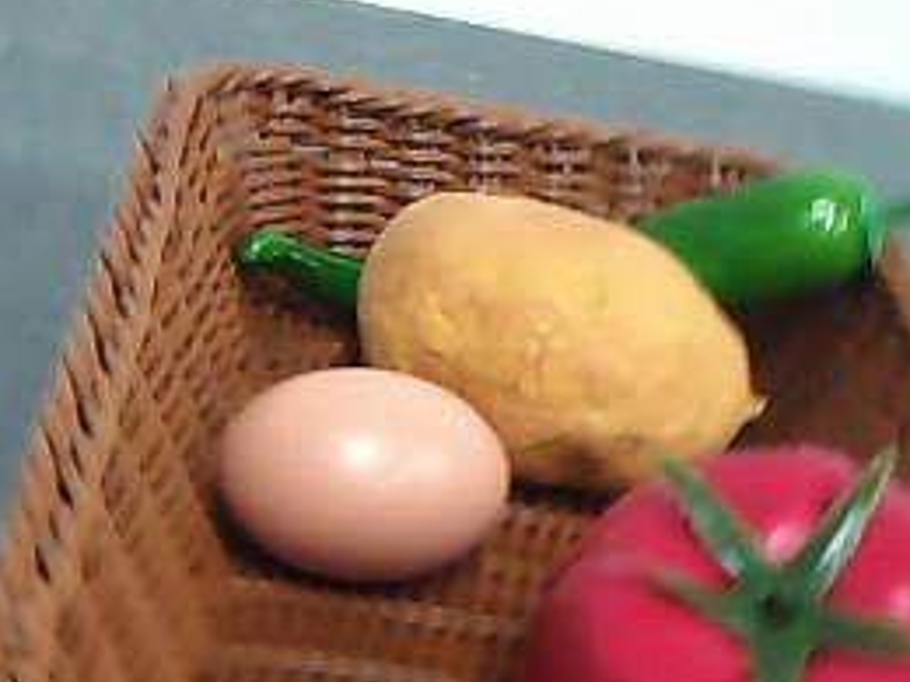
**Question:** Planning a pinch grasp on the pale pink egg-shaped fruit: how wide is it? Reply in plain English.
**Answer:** 2 inches or so.

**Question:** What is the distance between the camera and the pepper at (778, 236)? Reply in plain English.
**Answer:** 16 inches from the camera.

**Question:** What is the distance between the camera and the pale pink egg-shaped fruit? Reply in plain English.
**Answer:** Approximately 12 inches.

